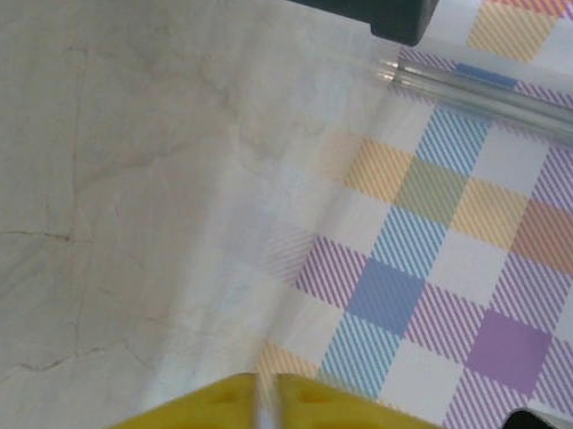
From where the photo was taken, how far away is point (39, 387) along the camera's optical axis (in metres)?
0.155

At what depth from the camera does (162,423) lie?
2.65 inches

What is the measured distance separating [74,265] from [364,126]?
0.524 meters

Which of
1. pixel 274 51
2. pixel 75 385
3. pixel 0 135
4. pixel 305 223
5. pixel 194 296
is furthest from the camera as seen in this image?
pixel 305 223

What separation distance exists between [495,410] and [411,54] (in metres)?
0.521

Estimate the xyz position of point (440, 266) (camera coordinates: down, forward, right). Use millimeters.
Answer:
(75, 658, 221)

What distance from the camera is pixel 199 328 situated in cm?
30.3

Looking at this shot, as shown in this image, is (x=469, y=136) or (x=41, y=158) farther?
(x=469, y=136)

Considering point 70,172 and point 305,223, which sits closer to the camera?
point 70,172

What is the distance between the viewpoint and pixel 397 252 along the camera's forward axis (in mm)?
670

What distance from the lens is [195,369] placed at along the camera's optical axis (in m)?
0.332

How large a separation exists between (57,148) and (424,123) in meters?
0.674

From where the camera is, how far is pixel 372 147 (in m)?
0.719

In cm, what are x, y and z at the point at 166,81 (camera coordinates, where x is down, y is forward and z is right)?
(-4.7, 15.6, -4.2)

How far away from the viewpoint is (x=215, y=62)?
18.3 cm

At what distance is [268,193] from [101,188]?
0.622 feet

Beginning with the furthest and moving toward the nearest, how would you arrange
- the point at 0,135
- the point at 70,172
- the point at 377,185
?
the point at 377,185, the point at 70,172, the point at 0,135

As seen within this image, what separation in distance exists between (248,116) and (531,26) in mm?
494

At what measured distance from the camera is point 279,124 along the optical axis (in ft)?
0.943

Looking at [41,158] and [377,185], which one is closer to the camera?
[41,158]

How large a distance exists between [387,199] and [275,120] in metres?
0.446

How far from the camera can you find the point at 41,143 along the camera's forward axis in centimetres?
11.5

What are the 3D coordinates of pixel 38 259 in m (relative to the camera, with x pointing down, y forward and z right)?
(0.014, 0.130, -0.075)
